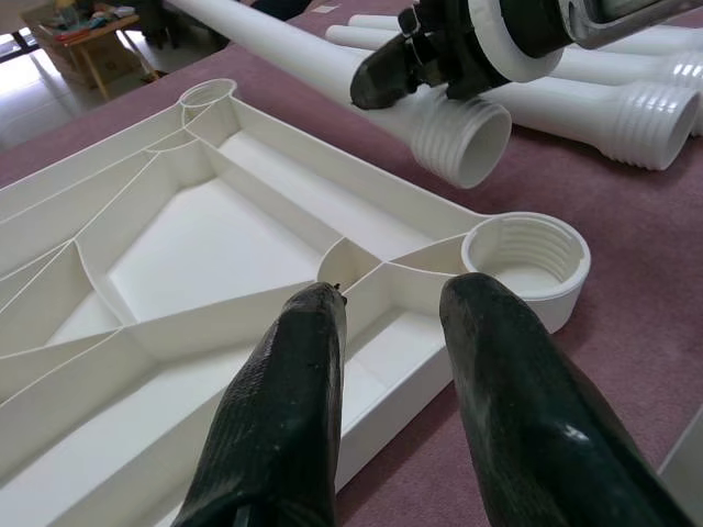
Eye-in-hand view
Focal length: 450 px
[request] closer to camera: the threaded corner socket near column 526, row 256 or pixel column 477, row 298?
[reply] pixel column 477, row 298
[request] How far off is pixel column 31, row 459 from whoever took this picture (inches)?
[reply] 8.9
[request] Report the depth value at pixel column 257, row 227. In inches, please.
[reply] 13.5
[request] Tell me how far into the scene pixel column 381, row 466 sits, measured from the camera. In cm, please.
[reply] 20.0
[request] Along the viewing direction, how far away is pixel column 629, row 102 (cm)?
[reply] 29.9
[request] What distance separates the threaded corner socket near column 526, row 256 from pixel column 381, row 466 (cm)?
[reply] 13.5
